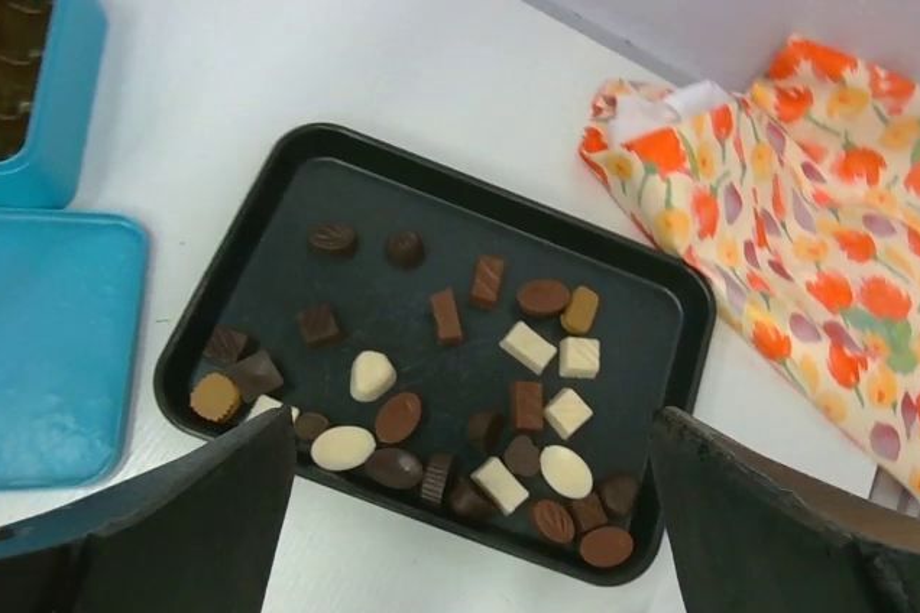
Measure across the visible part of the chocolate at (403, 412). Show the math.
Real size ≈ 3.7 cm
Opposite edges: (378, 438), (418, 398)
Size in pixels = sqrt((418 - 378)^2 + (438 - 398)^2) = 57 px
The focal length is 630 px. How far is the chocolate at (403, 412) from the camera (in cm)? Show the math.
Depth = focal length * real size / size in pixels = 630 * 3.7 / 57 = 40.9 cm
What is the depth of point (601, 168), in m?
0.476
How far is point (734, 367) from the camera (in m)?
0.470
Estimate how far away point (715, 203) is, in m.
0.458
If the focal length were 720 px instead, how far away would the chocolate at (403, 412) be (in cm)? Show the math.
Depth = focal length * real size / size in pixels = 720 * 3.7 / 57 = 46.7 cm
